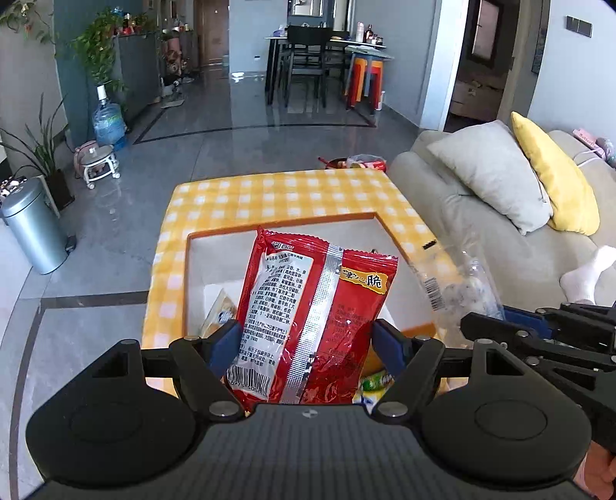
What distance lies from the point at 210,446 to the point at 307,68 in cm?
301.3

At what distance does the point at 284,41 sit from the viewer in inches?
89.03

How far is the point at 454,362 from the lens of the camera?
8.6cm

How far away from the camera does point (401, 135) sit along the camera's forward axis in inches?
86.03

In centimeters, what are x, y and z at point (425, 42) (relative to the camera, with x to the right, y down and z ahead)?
(93.0, -174.2, 170.4)

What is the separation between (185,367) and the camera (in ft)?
0.257

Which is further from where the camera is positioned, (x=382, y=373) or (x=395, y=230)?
(x=395, y=230)

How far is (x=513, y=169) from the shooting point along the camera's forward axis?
0.649 meters

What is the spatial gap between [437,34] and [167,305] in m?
2.406

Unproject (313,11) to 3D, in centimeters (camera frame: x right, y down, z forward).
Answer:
(5.0, -404.7, 344.1)

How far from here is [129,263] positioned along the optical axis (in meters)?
0.988

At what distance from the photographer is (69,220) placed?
3.807ft

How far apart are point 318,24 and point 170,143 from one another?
144.74 inches

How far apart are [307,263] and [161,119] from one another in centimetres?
288.8

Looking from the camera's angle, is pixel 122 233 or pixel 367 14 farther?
pixel 367 14

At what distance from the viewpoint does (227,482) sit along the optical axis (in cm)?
3.7

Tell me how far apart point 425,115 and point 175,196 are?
215.5 cm

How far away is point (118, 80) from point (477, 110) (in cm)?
371.6

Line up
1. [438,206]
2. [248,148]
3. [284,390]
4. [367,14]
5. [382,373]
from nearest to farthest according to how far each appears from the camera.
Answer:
[284,390]
[382,373]
[438,206]
[248,148]
[367,14]

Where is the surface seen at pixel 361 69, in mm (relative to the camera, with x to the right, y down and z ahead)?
(465, -1699, 2172)

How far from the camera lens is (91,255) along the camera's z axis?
1001mm

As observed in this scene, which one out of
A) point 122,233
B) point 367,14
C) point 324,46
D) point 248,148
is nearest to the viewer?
point 122,233

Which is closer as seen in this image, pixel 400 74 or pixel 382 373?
pixel 382 373
